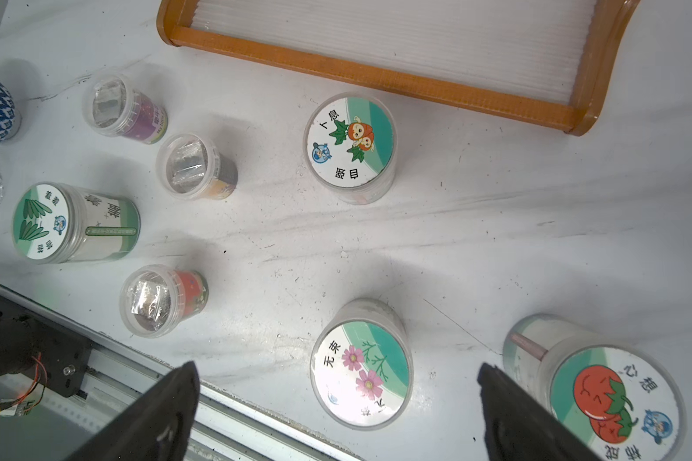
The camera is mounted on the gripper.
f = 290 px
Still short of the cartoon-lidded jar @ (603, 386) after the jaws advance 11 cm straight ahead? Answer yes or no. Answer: no
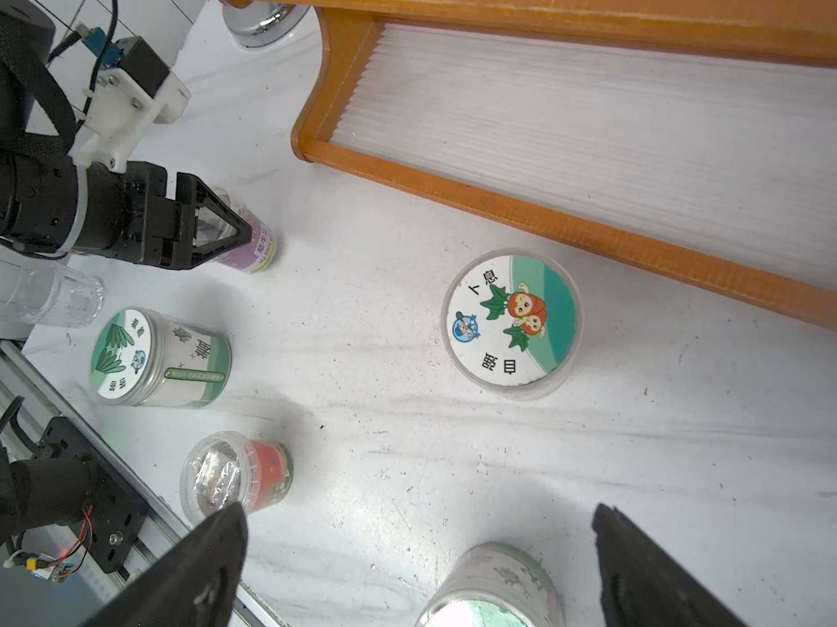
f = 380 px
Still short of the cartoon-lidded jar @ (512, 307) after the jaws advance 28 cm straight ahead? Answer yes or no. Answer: no
